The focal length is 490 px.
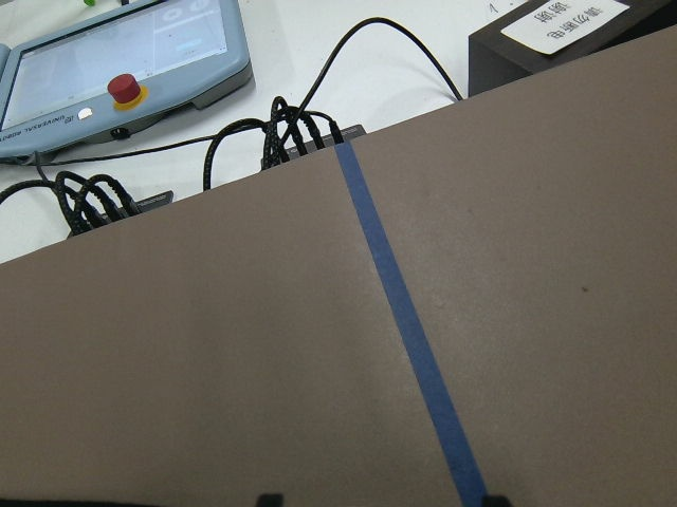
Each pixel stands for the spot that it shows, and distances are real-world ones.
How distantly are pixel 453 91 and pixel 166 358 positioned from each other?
339mm

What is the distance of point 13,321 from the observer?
267 millimetres

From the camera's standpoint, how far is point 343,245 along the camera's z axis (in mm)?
252

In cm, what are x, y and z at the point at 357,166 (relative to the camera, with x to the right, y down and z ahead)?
(1.0, -4.9, 28.1)

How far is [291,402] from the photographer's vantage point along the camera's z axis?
8.28 inches

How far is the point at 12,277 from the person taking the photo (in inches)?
11.26

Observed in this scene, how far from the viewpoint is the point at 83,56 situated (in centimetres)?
56.8

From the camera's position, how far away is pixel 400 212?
0.840 feet

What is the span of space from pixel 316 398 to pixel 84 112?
0.43 meters

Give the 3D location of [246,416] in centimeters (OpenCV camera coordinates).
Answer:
(-4.0, 7.1, 21.1)

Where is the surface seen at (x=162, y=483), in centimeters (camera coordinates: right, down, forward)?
(-7.3, 9.6, 20.2)

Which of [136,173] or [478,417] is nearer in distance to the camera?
[478,417]

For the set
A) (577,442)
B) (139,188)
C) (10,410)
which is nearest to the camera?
(577,442)

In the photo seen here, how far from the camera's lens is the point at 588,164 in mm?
249

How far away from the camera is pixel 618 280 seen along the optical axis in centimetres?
21.2

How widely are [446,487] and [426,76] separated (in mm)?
391

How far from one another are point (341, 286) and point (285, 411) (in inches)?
2.51

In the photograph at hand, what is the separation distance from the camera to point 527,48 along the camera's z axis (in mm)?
361

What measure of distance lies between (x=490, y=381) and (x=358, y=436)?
0.06 meters

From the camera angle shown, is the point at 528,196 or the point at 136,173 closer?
the point at 528,196

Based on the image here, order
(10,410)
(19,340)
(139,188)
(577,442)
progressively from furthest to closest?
(139,188), (19,340), (10,410), (577,442)

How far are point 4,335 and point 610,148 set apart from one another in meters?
0.34

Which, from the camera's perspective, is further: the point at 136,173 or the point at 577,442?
the point at 136,173
